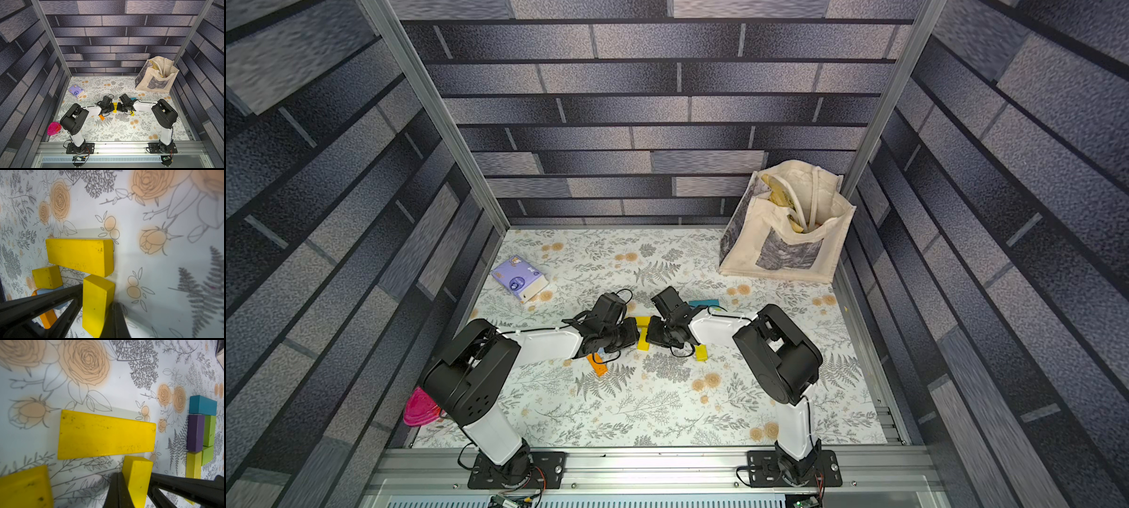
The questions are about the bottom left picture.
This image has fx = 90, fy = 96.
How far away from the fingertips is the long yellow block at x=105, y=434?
1.9 inches from the fingertips.
